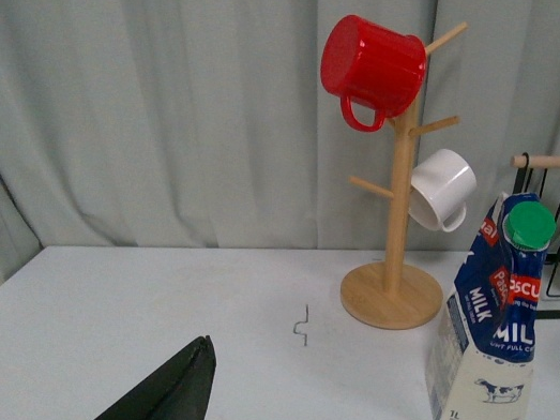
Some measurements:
Is the red mug small enough across to fit a 8 inches opening?
yes
Depth estimate for the cup located at (443, 180), please.
18.0 inches
What's the camera depth reading for the wooden mug tree?
20.4 inches
